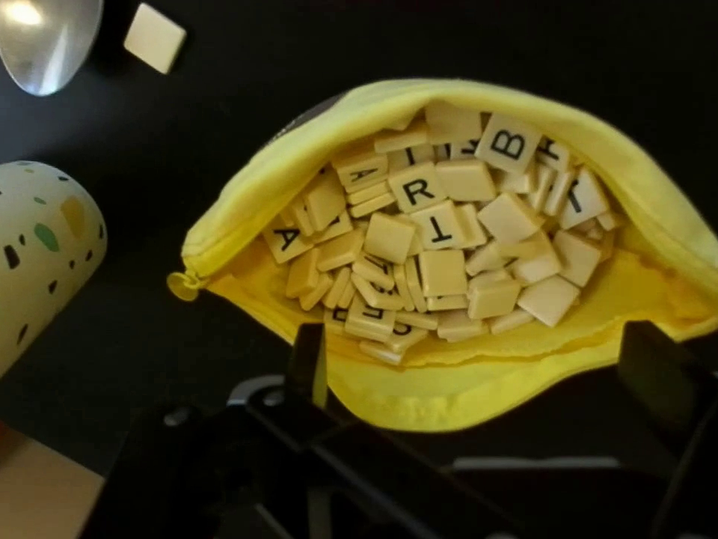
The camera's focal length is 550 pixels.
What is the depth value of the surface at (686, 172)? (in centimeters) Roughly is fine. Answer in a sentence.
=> From the viewpoint of this photo, the surface at (686, 172) is 22 cm away.
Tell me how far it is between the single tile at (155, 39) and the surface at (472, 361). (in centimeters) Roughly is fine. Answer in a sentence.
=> Between the single tile at (155, 39) and the surface at (472, 361), the distance is 18 cm.
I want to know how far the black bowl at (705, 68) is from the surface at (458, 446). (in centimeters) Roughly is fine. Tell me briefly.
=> No black bowl in view, so I can't say.
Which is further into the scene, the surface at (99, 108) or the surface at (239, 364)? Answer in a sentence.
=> Given the surface at (99, 108) and the surface at (239, 364), the farther one from the lens is the surface at (239, 364).
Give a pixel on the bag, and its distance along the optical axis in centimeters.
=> (460, 404), 21 cm
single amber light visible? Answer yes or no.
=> No.
